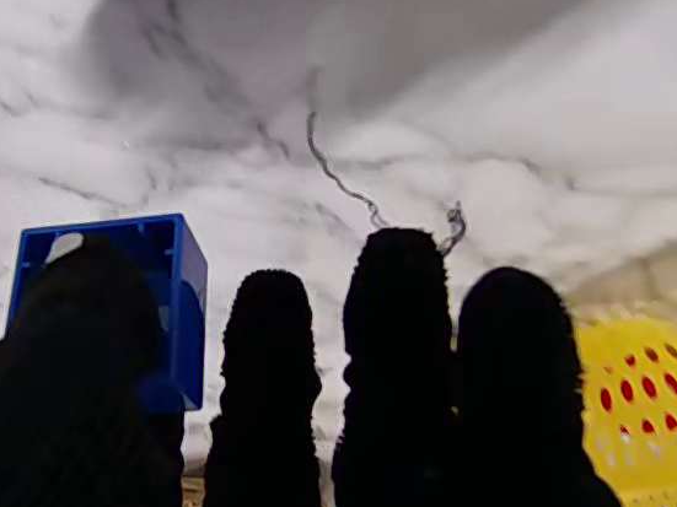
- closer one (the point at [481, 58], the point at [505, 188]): the point at [481, 58]
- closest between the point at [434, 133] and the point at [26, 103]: the point at [26, 103]
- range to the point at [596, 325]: 25.7 cm
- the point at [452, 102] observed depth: 15.8 cm
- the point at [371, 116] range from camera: 15.8 cm
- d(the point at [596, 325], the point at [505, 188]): 9.6 cm
